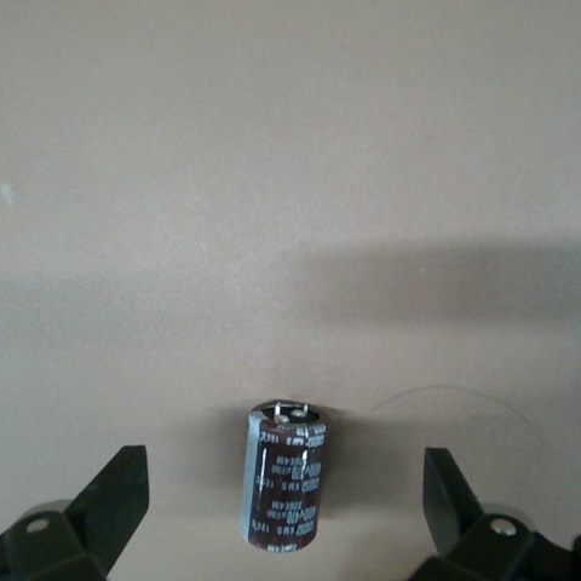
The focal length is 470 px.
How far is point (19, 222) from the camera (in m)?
0.20
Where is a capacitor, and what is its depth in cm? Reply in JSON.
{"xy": [283, 484], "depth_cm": 16.2}
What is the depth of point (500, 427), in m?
0.18
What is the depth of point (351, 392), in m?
0.18
